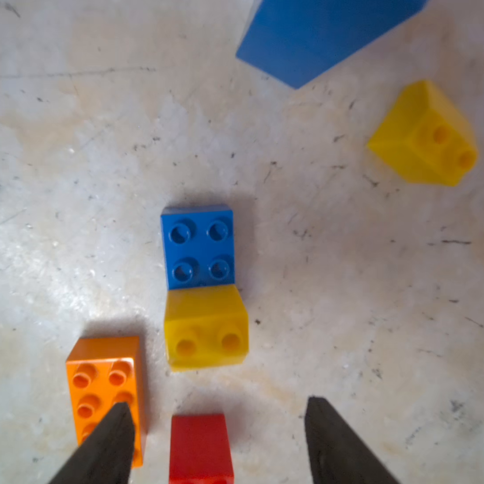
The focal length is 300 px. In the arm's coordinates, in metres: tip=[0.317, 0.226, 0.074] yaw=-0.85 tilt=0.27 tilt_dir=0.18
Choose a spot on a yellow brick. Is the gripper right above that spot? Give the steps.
Yellow brick: pixel (206, 318)
Going straight down, the gripper lands at: (200, 323)
Offset right in the picture: about -0.002 m
Offset up in the picture: about 0.025 m
Picture right, in the arm's axes = (cos(yaw), sin(yaw)) = (cos(-0.85), sin(-0.85)) = (0.660, -0.751)
Picture up, in the arm's axes = (-sin(yaw), cos(yaw)) = (0.751, 0.660)
Move = offset right * picture right + offset up * picture up = -0.002 * (0.660, -0.751) + 0.025 * (0.751, 0.660) = (0.017, 0.018) m
New position = tip + move = (0.317, 0.226) + (0.017, 0.018) = (0.334, 0.244) m
Length of the move = sqrt(0.017^2 + 0.018^2) = 0.025 m
Lined up (within 0.02 m)? 0.025 >= 0.02, so no
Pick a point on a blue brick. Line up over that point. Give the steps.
Blue brick: pixel (197, 230)
Going straight down, the gripper lands at: (200, 323)
Offset right in the picture: about -0.003 m
Offset up in the picture: about 0.052 m
Picture right, in the arm's axes = (cos(yaw), sin(yaw)) = (cos(-0.85), sin(-0.85)) = (0.660, -0.751)
Picture up, in the arm's axes = (-sin(yaw), cos(yaw)) = (0.751, 0.660)
Move = offset right * picture right + offset up * picture up = -0.003 * (0.660, -0.751) + 0.052 * (0.751, 0.660) = (0.037, 0.037) m
New position = tip + move = (0.317, 0.226) + (0.037, 0.037) = (0.354, 0.263) m
Length of the move = sqrt(0.037^2 + 0.037^2) = 0.052 m
Already lined up (within 0.02 m)? 0.052 >= 0.02, so no
